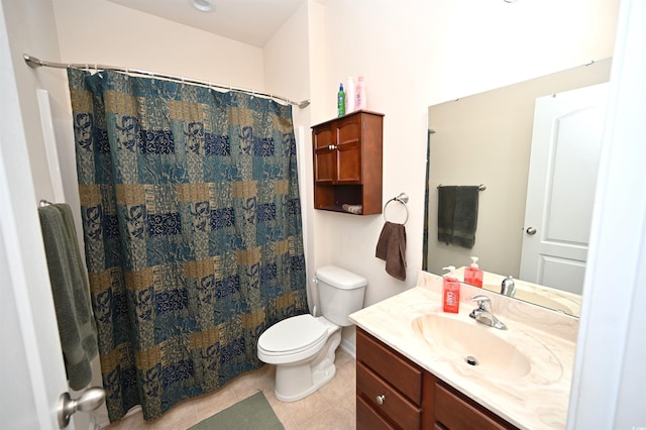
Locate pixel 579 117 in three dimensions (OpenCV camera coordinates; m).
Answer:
(0.93, -0.35, 0.90)

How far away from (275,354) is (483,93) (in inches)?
70.0

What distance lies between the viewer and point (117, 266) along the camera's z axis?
1.47m

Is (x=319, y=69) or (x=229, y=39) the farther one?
(x=229, y=39)

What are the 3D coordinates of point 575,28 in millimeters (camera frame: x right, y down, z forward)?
(895, -659, 880)

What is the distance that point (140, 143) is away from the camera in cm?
146

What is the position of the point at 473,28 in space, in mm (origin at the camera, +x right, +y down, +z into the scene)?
(681, -840, 1122)

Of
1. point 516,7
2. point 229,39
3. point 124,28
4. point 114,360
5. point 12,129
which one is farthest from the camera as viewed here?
point 229,39

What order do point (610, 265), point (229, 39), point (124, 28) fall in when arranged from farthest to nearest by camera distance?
point (229, 39) > point (124, 28) > point (610, 265)

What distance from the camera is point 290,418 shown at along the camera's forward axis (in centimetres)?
154

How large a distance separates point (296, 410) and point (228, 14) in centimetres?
290

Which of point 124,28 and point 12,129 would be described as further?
point 124,28

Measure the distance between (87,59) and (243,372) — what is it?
252cm

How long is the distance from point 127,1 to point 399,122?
212 cm

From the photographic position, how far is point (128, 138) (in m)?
1.40

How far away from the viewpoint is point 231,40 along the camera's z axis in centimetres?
229

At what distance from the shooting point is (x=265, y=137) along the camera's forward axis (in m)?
1.89

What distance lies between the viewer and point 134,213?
4.64 ft

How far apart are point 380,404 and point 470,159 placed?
3.87 feet

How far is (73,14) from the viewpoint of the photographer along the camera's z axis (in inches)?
65.8

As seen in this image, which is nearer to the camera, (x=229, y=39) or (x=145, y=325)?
(x=145, y=325)

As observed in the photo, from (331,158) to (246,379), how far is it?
5.78 feet

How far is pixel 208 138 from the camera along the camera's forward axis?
1656mm
